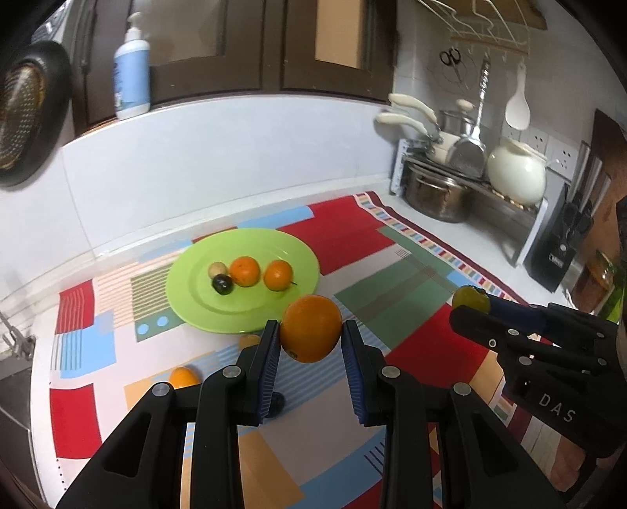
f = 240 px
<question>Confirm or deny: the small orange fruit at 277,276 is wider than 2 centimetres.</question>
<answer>yes</answer>
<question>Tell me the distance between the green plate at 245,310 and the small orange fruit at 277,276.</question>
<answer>Around 5.9 centimetres, point to point.</answer>
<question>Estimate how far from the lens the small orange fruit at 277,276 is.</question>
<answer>29.8 centimetres or so.</answer>
